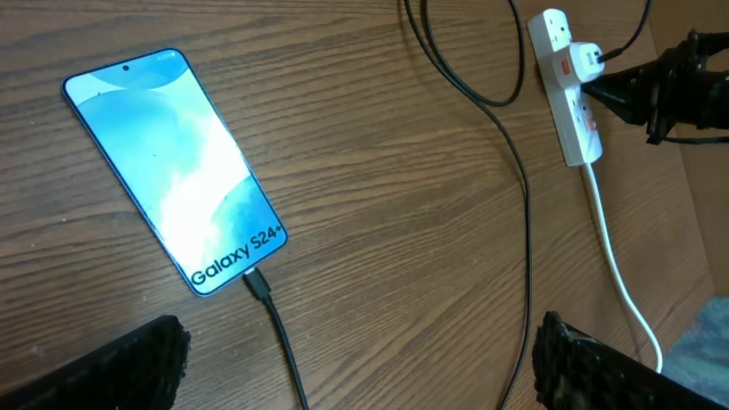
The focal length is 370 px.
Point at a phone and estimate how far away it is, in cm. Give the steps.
Position in the image: (171, 165)
Opposite edges: (116, 63), (249, 268)
Apparent size = √((249 - 116)² + (268 - 63)²) = 244 px
Actual size ≈ 15.6 cm
Distance from the camera = focal length × actual size / apparent size = 370 × 15.6 / 244 = 23.7 cm
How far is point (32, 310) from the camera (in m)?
0.205
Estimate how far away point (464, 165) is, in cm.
39.7
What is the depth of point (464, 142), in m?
0.400
